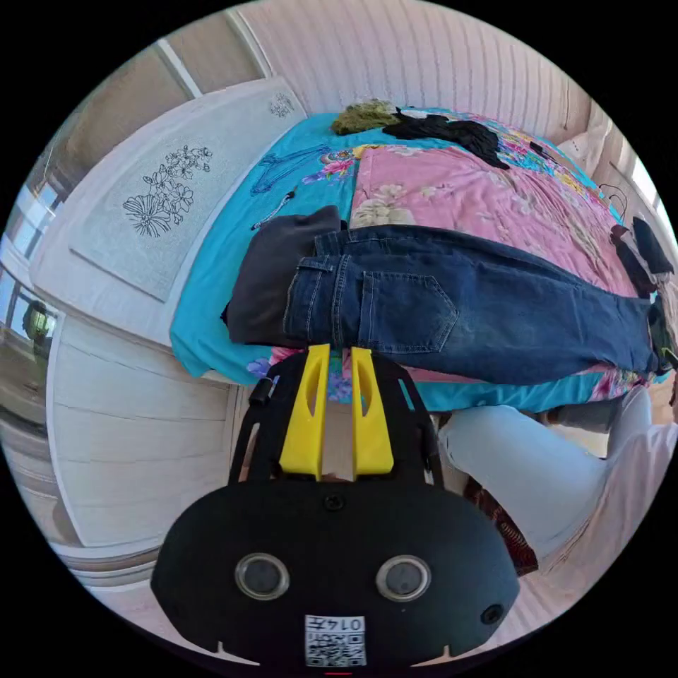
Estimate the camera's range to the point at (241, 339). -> 39.5 cm.
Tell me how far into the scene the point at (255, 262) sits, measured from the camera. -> 41.1 cm.
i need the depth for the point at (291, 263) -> 38.9 cm.
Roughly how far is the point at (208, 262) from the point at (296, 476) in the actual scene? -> 69.1 cm.
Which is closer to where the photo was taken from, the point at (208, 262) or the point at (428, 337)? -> The point at (428, 337).
